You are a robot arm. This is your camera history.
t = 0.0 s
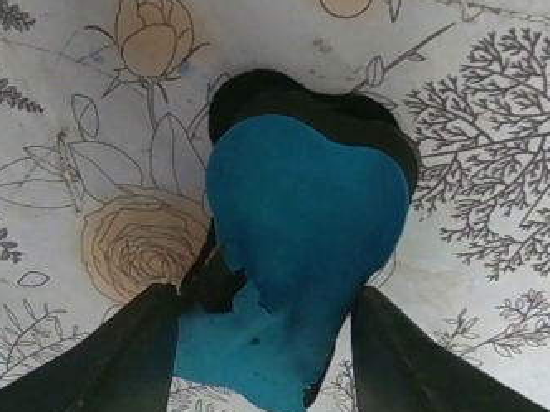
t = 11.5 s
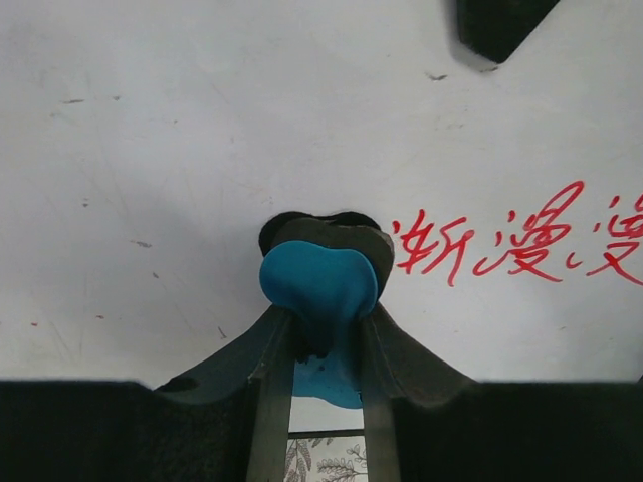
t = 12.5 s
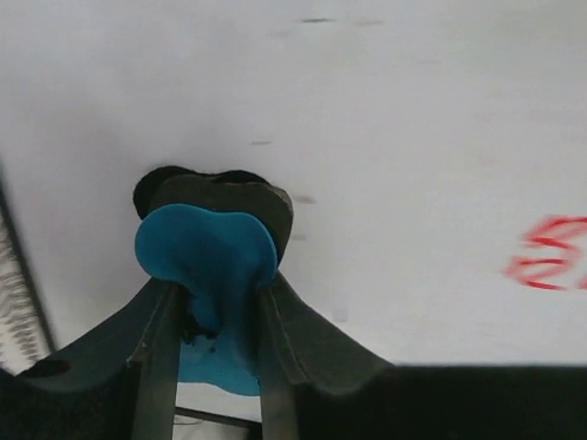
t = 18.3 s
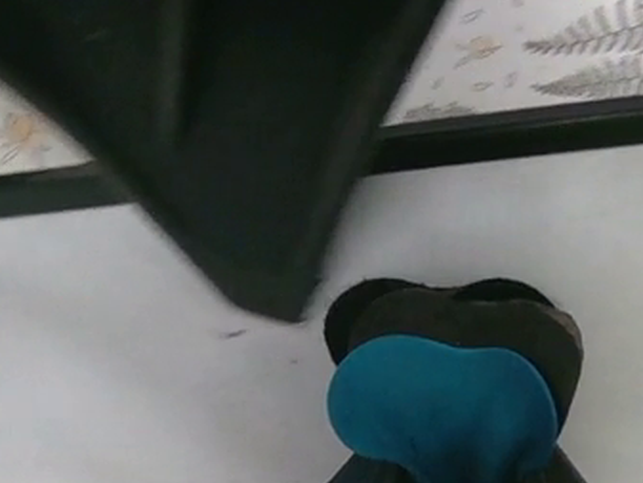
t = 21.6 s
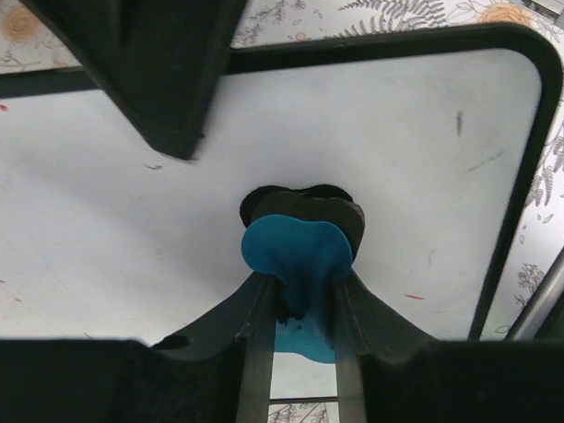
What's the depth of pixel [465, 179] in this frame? The distance between the lens and pixel [465, 179] is 0.13 meters.
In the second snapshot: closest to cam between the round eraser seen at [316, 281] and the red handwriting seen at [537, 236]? Between the round eraser seen at [316, 281] and the red handwriting seen at [537, 236], the one that comes first in depth is the round eraser.
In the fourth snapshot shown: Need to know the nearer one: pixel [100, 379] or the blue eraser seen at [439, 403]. Checking pixel [100, 379] against the blue eraser seen at [439, 403], the one with less depth is the blue eraser seen at [439, 403].
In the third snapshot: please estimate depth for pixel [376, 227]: By my estimate, pixel [376, 227] is 0.26 meters from the camera.
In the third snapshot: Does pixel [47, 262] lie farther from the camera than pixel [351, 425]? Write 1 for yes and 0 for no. 1
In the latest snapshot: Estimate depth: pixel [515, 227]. Pixel [515, 227] appears at a camera distance of 0.14 meters.
